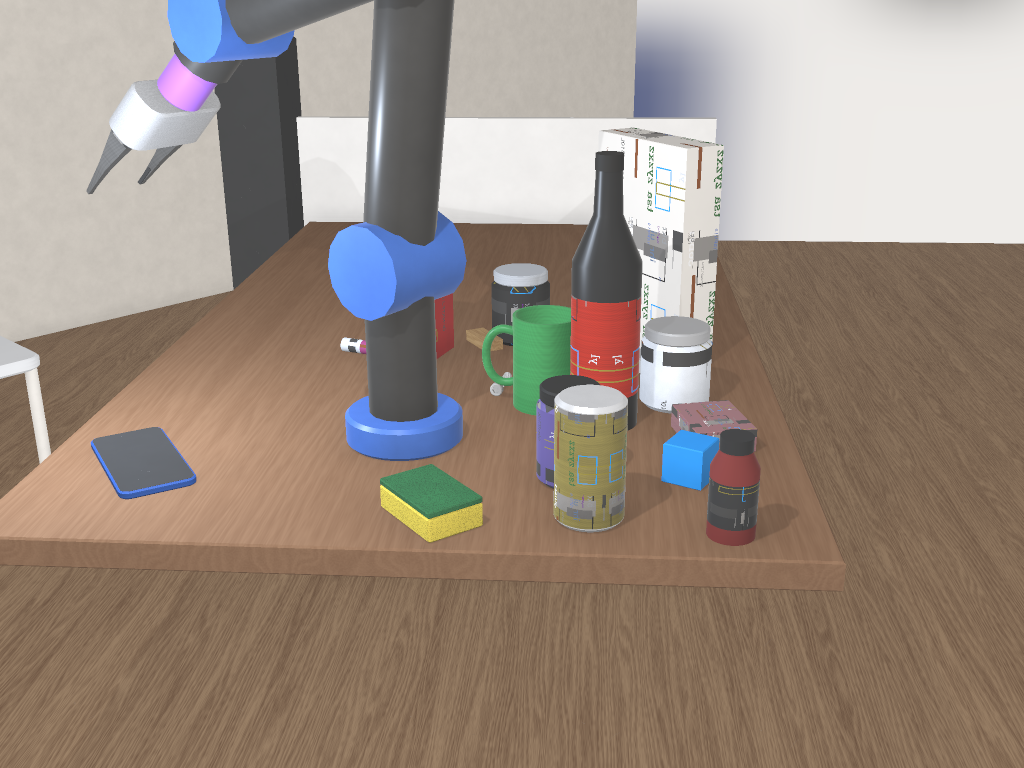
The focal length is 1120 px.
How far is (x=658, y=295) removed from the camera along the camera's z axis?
1.43m

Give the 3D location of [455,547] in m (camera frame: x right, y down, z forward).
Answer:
(-0.050, 0.145, 0.998)

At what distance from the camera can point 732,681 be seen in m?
2.16

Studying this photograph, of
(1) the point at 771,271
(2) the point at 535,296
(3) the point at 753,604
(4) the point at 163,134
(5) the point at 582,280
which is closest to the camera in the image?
(5) the point at 582,280

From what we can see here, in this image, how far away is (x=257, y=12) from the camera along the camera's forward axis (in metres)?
1.18

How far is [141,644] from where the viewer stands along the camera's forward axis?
229.3cm

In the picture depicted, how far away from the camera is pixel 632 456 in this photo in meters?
1.18

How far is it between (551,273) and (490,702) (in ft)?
2.69

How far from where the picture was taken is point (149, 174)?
1466mm

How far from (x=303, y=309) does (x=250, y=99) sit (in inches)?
34.71

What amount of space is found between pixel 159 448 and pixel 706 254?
685 mm

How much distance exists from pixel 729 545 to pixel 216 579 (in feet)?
5.86

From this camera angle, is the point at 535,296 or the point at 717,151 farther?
the point at 535,296

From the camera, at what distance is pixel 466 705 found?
2.10 m

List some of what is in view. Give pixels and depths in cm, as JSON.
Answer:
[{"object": "bottle", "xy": [733, 490], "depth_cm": 98.0}, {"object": "phone", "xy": [142, 463], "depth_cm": 115.1}]

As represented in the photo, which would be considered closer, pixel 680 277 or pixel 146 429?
pixel 146 429

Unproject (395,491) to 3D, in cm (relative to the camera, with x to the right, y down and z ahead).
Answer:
(-10.8, 9.9, 103.8)

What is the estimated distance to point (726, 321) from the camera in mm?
1624
